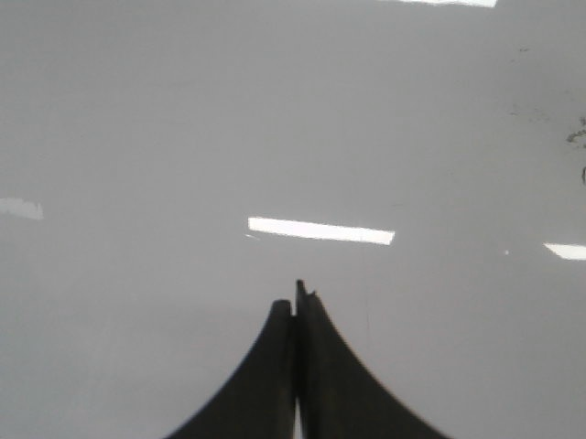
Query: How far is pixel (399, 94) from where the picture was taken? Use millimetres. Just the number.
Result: 381
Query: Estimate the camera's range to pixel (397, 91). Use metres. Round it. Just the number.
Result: 0.38
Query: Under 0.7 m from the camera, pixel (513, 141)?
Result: yes
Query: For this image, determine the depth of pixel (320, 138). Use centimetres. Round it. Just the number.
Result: 38
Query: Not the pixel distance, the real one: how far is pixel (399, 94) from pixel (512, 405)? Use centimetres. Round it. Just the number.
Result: 26
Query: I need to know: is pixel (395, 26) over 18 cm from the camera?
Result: yes
